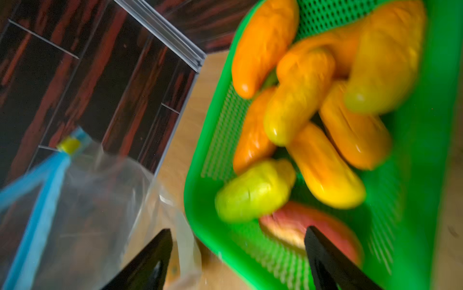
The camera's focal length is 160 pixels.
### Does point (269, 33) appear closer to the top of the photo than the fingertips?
yes

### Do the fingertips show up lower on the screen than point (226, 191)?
yes

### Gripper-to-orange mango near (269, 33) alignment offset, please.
4.7 cm to the right and 11.5 cm up

